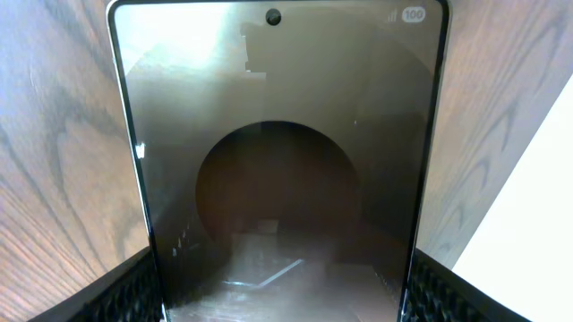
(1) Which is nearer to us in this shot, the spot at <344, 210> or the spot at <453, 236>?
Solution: Looks like the spot at <344, 210>.
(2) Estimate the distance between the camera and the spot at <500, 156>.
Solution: Approximately 45.9 cm.
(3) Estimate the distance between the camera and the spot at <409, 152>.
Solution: I'd estimate 7.3 cm.
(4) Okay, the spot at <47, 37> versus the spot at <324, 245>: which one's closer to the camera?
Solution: The spot at <324, 245> is in front.
